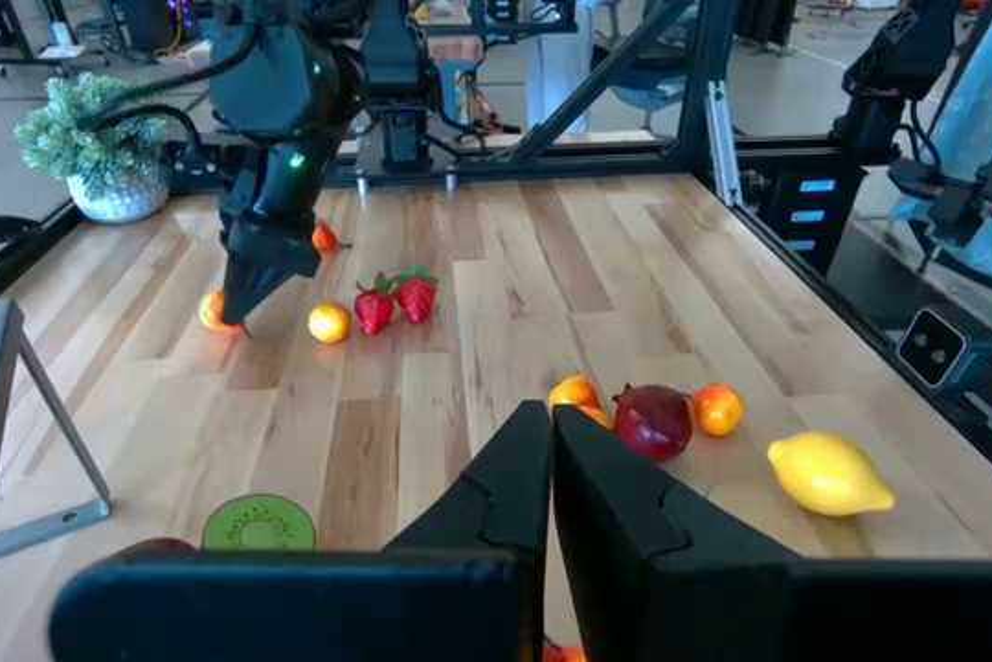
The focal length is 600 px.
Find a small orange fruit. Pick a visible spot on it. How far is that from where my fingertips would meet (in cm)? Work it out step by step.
Where the fingertips would meet: pixel (547, 439), depth ≈ 11.0 cm
Small orange fruit: pixel (715, 401), depth ≈ 37.2 cm
Forward = object depth - fingertip depth = 37.2 - 11.0 = 26.2 cm
Right of the fingertips ≈ 13.0 cm
Down from the fingertips ≈ 2.3 cm
Straight-line distance = √(forward² + right² + down²) = √(26.2² + 13.0² + 2.3²) = 29.3 cm
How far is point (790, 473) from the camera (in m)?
0.324
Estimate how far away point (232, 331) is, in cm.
48.2
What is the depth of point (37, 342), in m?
0.472
